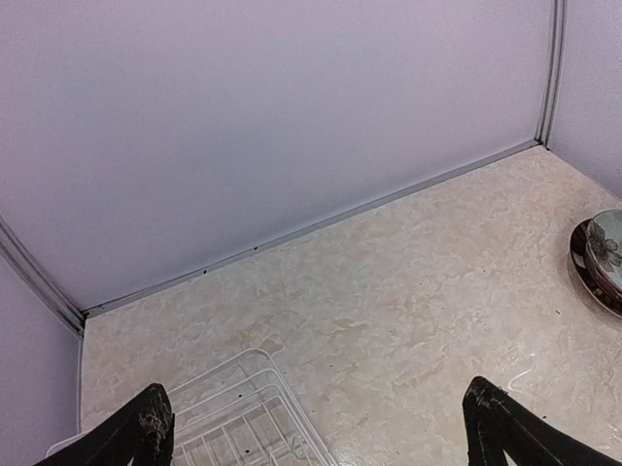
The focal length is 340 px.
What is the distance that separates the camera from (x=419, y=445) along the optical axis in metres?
0.330

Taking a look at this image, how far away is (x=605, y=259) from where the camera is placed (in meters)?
0.393

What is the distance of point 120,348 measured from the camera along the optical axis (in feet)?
1.609

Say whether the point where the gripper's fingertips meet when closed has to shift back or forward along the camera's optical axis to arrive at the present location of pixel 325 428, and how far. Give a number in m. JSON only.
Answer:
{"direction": "forward", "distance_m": 0.271}

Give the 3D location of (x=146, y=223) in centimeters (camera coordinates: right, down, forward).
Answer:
(-27.6, -1.6, 52.7)

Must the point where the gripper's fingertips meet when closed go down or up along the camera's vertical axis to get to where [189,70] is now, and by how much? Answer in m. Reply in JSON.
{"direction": "up", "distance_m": 0.275}

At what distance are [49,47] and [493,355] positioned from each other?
0.716 m

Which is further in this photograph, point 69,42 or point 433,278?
point 433,278

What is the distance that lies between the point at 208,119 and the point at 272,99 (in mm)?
100

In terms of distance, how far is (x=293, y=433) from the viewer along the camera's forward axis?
0.366 metres

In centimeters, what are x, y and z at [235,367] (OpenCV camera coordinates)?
(-10.6, 18.6, 44.5)

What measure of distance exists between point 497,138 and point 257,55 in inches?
23.06

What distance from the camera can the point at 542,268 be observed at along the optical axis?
1.538 ft

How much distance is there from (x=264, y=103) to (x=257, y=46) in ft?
0.292

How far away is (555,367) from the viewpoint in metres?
0.351

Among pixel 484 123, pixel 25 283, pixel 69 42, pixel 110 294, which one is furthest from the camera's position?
pixel 484 123

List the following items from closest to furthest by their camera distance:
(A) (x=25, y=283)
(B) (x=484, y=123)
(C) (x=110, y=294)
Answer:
(A) (x=25, y=283), (C) (x=110, y=294), (B) (x=484, y=123)

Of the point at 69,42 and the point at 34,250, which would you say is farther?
the point at 34,250

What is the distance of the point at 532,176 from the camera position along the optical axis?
642 millimetres

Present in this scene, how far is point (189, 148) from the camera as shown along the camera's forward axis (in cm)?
48.3

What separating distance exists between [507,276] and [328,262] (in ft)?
0.964

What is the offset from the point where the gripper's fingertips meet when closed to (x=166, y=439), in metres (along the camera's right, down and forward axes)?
(-0.047, 0.014, -0.007)

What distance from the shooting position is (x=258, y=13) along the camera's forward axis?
0.400 m

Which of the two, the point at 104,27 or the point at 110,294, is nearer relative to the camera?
the point at 104,27

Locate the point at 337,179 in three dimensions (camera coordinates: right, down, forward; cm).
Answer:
(4.6, -9.9, 62.0)

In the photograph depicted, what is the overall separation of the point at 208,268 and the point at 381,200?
353 millimetres

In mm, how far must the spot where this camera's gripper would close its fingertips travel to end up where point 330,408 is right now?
334
